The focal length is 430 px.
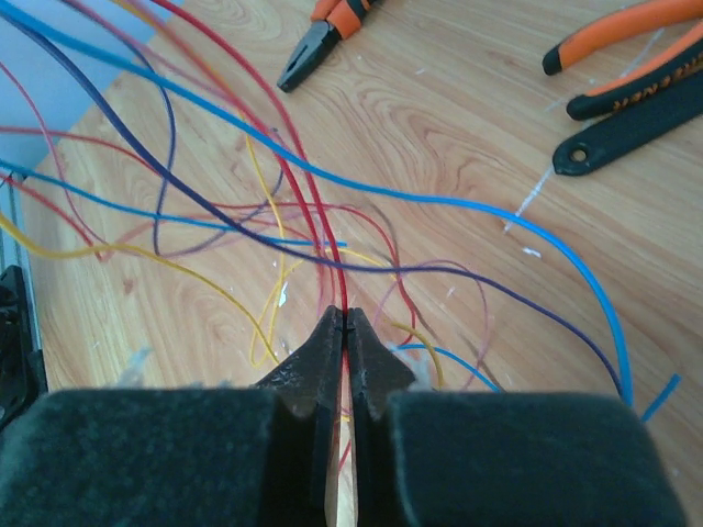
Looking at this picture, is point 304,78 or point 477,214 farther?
point 304,78

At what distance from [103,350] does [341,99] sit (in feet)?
0.951

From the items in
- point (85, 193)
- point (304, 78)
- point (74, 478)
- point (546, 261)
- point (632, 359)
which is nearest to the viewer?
point (74, 478)

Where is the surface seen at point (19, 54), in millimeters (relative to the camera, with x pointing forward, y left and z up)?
(545, 424, 266)

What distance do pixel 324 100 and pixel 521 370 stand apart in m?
0.256

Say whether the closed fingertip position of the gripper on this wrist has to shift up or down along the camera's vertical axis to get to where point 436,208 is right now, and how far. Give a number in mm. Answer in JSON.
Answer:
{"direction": "up", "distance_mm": 52}

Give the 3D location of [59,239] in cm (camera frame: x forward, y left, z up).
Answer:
(47.6, 32.4, 2.4)

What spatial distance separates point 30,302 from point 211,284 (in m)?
0.276

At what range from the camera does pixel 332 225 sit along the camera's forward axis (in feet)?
0.966

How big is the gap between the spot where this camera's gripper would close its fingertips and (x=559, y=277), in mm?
129

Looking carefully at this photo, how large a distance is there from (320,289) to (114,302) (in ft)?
0.713

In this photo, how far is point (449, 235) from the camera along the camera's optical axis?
0.249 m

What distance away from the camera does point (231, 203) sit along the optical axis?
35.5 centimetres

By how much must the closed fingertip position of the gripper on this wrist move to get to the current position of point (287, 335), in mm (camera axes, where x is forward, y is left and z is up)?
(128, 33, -29)

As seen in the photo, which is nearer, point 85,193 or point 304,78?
point 304,78

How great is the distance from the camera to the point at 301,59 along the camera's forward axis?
1.183ft

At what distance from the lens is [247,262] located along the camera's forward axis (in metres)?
0.320

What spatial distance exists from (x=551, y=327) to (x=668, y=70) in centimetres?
14.0

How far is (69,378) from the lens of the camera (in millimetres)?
370

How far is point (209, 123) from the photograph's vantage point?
0.420 metres

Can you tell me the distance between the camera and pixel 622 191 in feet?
0.698

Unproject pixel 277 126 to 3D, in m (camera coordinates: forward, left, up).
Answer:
(0.366, 0.061, 0.115)

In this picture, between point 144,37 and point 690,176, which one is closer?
point 690,176

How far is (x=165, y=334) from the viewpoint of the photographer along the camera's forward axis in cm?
33.3

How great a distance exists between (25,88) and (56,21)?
0.100 meters

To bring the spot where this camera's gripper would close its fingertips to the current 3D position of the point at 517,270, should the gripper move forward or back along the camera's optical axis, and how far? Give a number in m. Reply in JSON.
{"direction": "forward", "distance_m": 0.074}

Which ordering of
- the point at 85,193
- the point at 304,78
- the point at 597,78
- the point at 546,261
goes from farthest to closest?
the point at 85,193 → the point at 304,78 → the point at 597,78 → the point at 546,261
